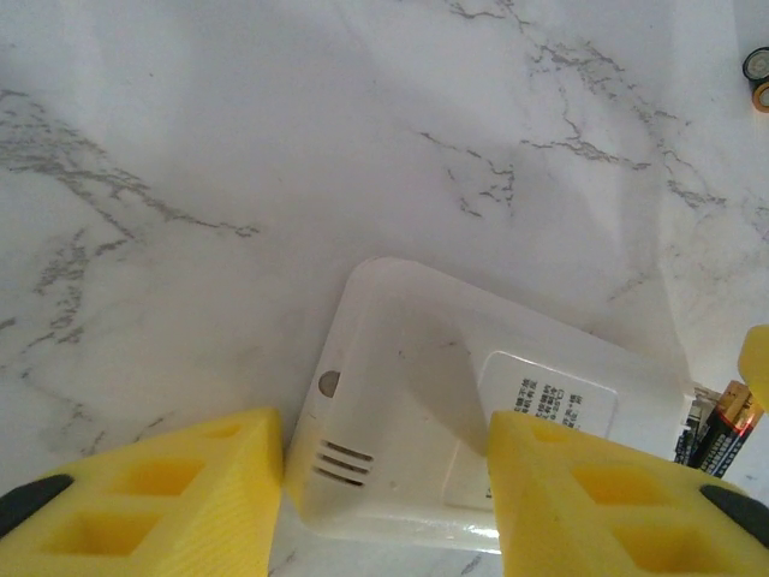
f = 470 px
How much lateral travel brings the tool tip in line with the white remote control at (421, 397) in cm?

Around 0.6 centimetres to the right.

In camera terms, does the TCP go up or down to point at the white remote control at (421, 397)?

That's a move up.

